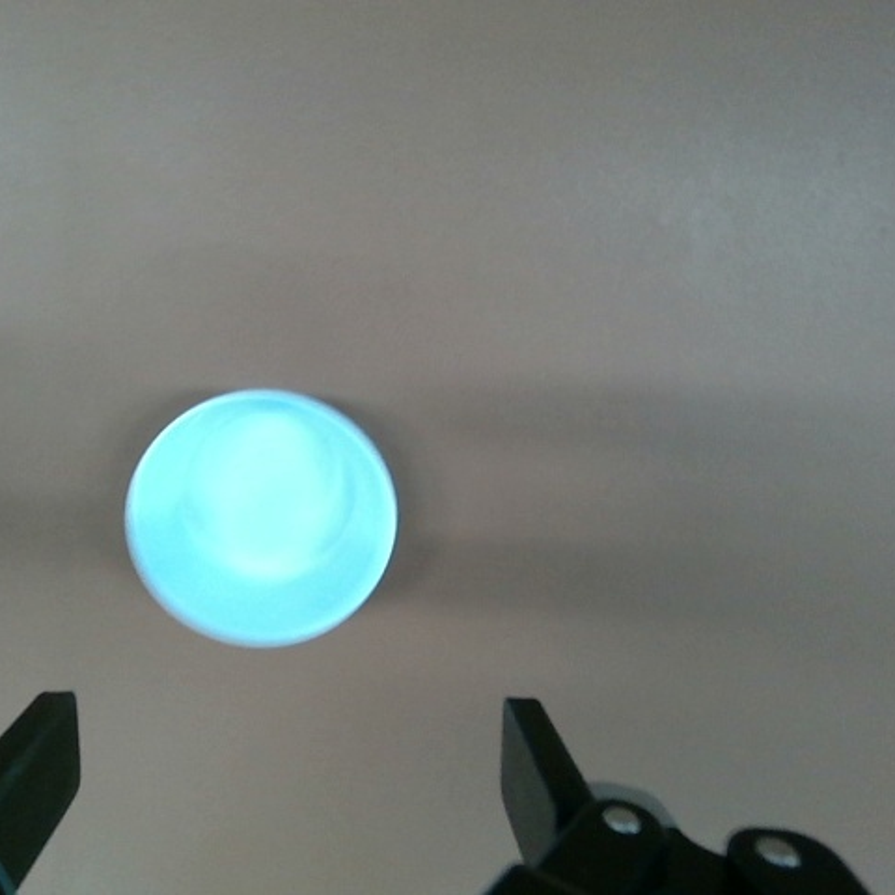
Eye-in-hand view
### How far forward is the blue bowl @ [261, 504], measured from the fingertips along where the gripper points?
Roughly 8.0 inches

### sideways + vertical offset from gripper axis to the blue bowl
Left: 1.1 inches / up: 0.4 inches

